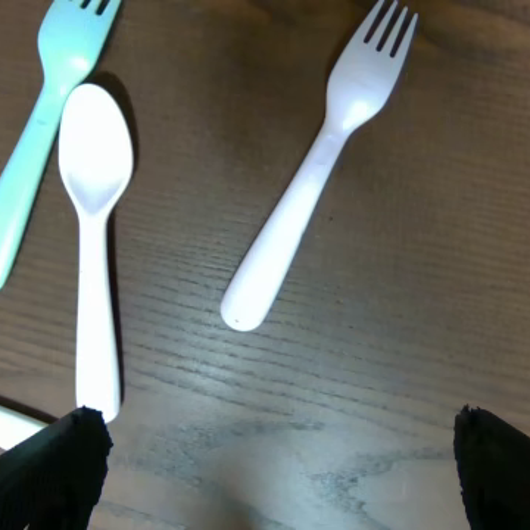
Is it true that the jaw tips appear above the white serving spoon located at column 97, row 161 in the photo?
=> No.
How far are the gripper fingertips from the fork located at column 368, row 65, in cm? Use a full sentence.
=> From the end effector fingertips to the fork located at column 368, row 65 it is 15.8cm.
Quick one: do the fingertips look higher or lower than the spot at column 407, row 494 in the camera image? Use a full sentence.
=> In the camera image, the fingertips appear higher than the spot at column 407, row 494.
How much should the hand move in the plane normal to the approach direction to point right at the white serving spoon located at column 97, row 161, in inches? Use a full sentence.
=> The alignment correction needed for the white serving spoon located at column 97, row 161 in the gripper frame is 3.0in left and 0.9in up.
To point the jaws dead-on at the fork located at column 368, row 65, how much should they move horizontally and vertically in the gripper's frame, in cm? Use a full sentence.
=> In the gripper's frame, pointing the fingers straight at the fork located at column 368, row 65 calls for a shift of 3.8cm right and 6.0cm up.
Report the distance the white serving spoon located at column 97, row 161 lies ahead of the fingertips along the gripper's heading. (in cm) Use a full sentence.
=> Projected onto the approach axis, the distance from the fingertips to the white serving spoon located at column 97, row 161 comes to 13.5cm.
